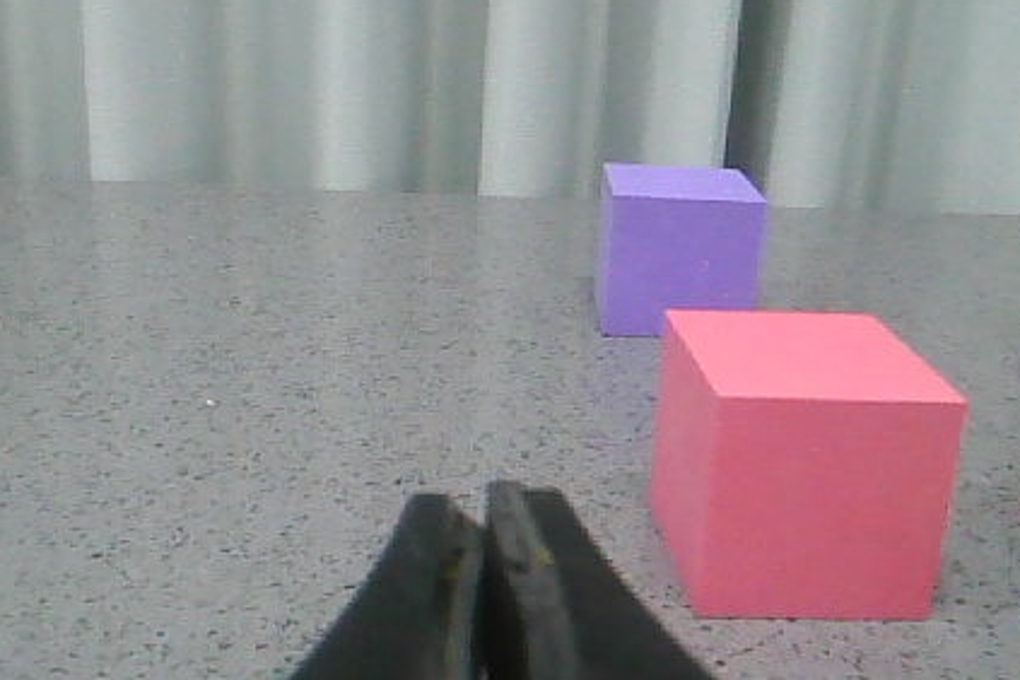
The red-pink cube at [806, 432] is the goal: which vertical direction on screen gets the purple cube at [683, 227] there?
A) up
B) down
B
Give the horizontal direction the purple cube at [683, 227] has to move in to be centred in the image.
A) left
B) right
A
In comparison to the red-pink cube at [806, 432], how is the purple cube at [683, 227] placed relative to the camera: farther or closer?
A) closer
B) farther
B
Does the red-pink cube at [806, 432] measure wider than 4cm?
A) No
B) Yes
B
